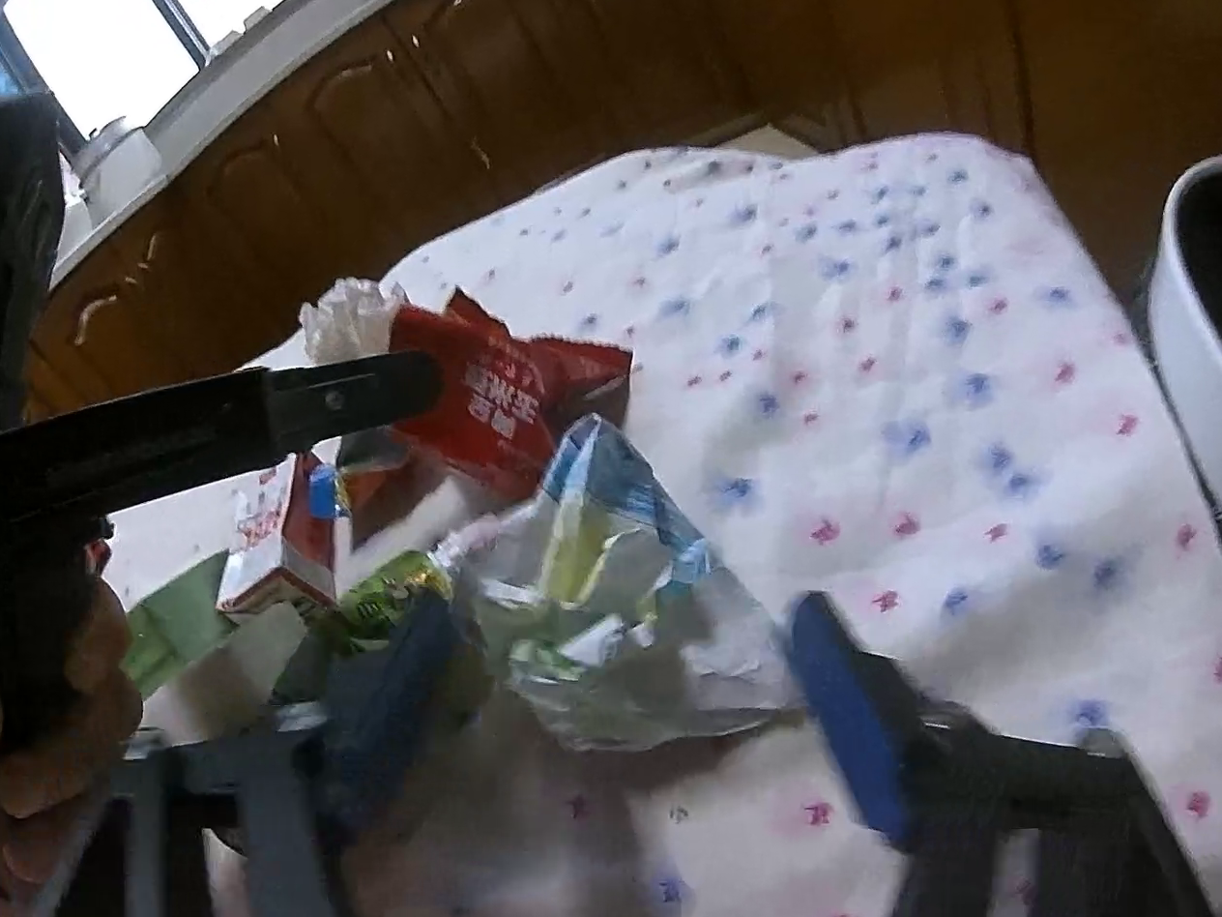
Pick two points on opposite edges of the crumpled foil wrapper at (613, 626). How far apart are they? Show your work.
Real size ≈ 5.0 cm
Edge pixels: (521, 701), (711, 549)
Apparent size = √((711 − 521)² + (701 − 549)²) = 243 px
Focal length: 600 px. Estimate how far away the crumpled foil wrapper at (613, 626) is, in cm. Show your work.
Distance from the camera = focal length × real size / apparent size = 600 × 5.0 / 243 = 12.3 cm
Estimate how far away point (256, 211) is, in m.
1.268
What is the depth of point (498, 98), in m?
1.254
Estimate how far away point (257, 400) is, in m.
0.101
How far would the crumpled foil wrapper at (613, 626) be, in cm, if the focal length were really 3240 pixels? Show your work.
Distance from the camera = focal length × real size / apparent size = 3240 × 5.0 / 243 = 66.7 cm
